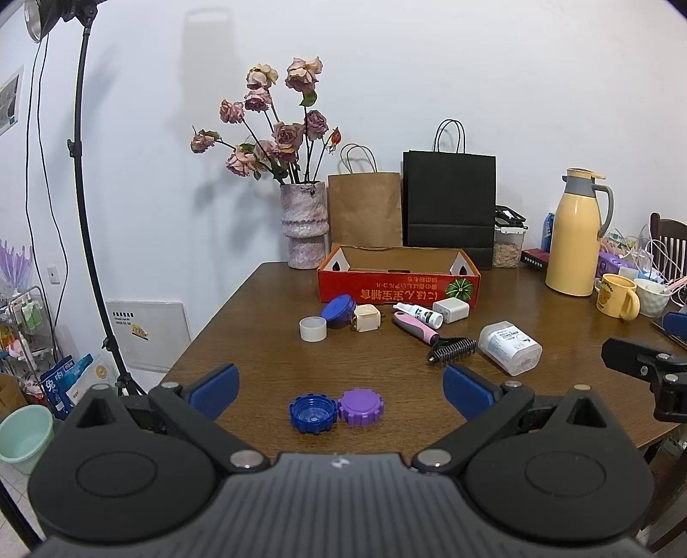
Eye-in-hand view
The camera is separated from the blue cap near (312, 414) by 326mm.
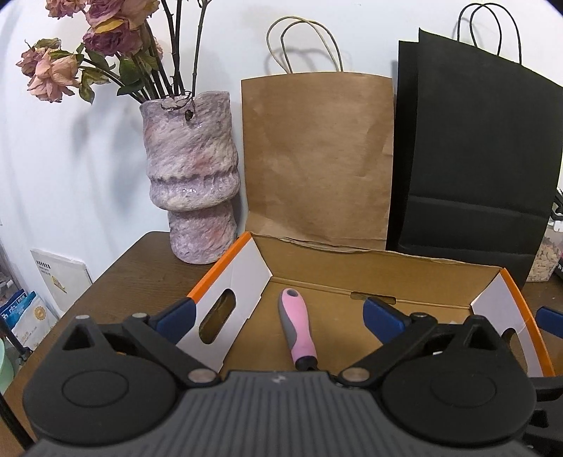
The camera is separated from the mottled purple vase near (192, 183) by 302mm.
